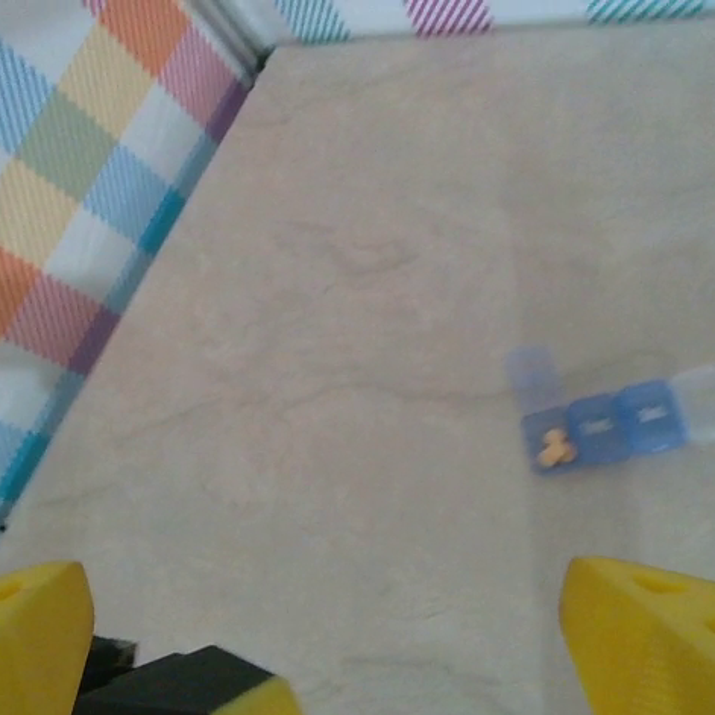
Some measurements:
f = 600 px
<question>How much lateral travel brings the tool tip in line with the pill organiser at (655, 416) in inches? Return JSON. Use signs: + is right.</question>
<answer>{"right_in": 7.4}</answer>
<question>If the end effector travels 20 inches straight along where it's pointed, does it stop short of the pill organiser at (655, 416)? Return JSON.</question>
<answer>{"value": false}</answer>
